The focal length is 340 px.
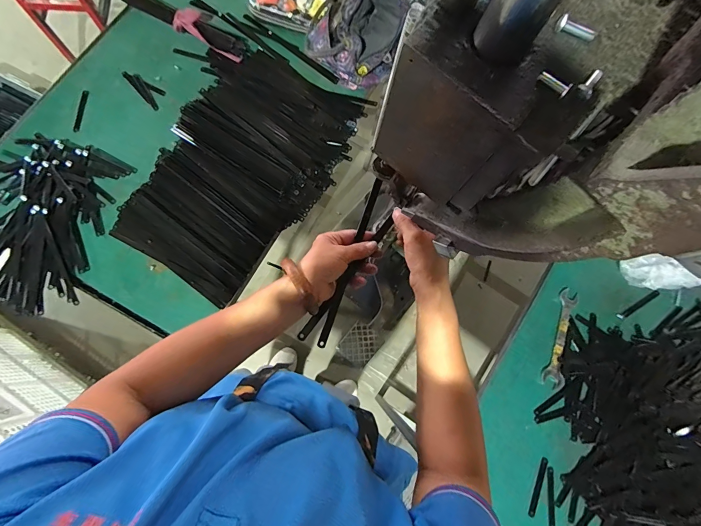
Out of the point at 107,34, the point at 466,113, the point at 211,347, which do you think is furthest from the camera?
the point at 107,34

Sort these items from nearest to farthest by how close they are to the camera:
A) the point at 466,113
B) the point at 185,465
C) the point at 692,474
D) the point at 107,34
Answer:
the point at 466,113 < the point at 185,465 < the point at 692,474 < the point at 107,34

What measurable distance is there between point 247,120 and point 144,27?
14.07 inches

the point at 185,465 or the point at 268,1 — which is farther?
the point at 268,1

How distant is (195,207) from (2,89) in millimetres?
1704

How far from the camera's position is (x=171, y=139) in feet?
2.557

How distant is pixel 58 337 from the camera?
1404mm

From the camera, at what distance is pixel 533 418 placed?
65.8 centimetres

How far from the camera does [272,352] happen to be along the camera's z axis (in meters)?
1.434

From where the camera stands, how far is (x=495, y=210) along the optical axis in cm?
29.8

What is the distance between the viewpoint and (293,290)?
40.1 centimetres

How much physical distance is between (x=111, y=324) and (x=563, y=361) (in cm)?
166.6

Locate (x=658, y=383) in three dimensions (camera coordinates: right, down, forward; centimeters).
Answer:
(60.9, 23.8, 67.1)

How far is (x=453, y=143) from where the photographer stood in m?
0.226

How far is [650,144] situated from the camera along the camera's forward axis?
0.166 metres

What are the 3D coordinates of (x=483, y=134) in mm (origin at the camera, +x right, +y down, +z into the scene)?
(79, -76, 202)

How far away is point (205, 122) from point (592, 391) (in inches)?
39.29

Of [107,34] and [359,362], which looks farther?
[359,362]

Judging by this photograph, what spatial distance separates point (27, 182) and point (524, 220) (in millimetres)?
925

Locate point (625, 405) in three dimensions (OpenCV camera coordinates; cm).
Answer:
(53.5, 27.6, 65.9)

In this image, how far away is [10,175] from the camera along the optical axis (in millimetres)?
739

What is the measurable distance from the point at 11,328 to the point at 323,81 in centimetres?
157.9

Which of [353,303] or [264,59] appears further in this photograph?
[353,303]
